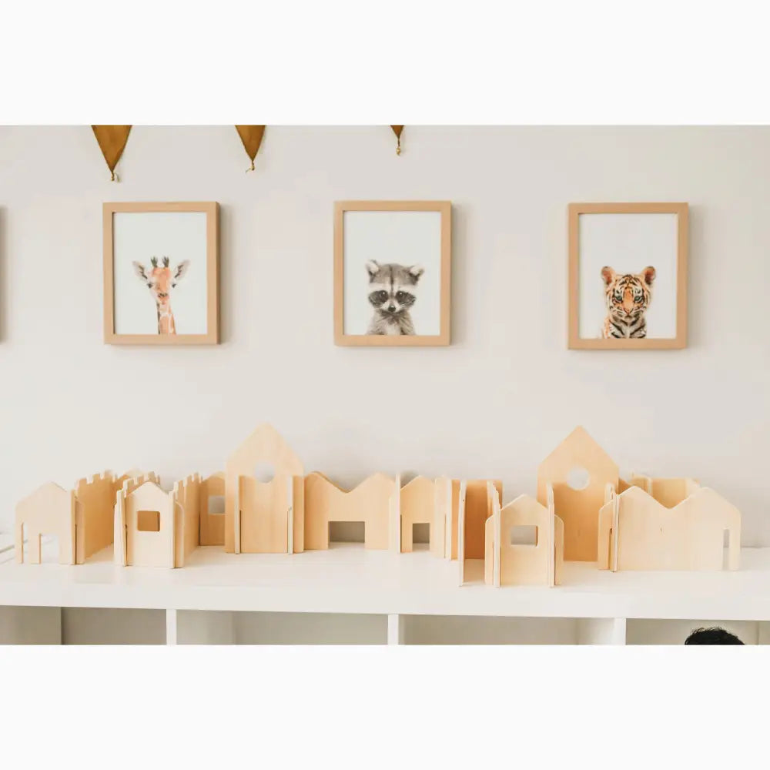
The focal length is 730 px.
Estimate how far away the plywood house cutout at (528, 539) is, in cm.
127.0
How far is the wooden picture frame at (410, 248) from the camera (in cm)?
156.9
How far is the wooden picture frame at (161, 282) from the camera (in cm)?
159.2
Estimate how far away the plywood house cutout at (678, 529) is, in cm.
135.3
